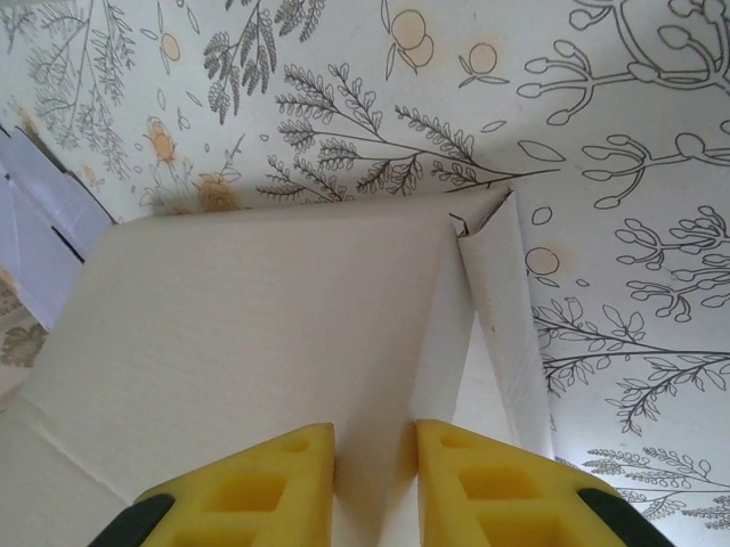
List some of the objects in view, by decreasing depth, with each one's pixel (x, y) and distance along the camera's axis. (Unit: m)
- white cardboard box: [50, 223]; 0.310 m
- white cardboard box: [183, 344]; 0.145 m

